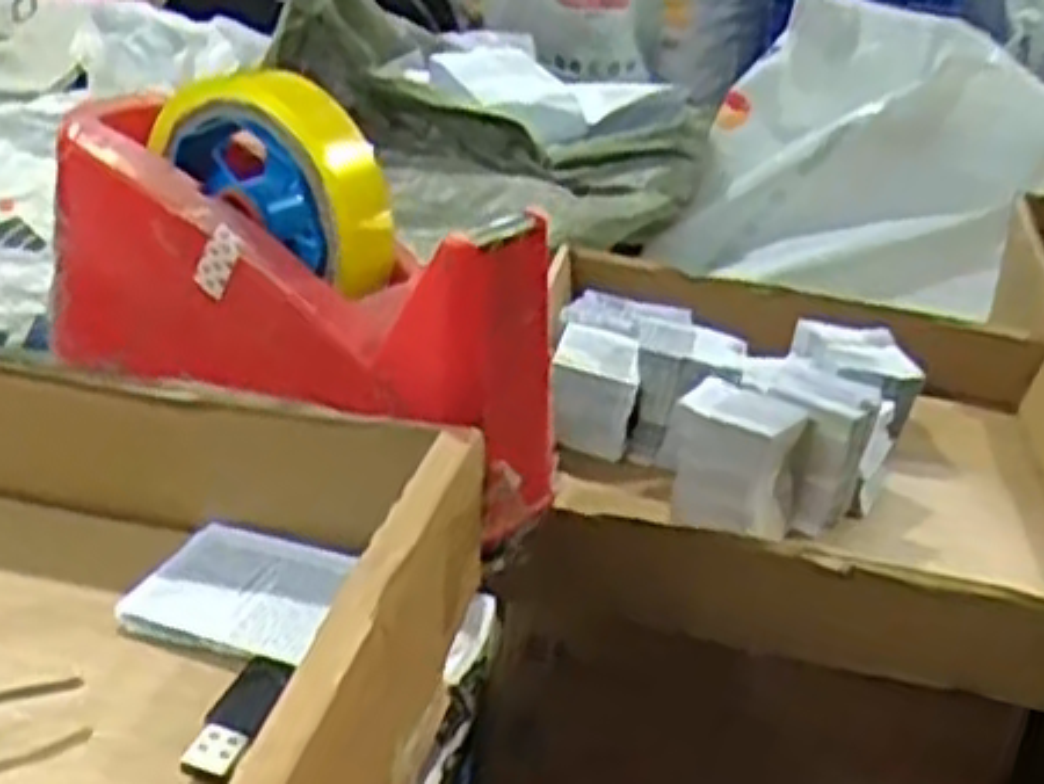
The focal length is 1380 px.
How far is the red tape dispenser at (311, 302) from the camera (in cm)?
45.8
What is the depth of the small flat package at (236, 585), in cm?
40.5
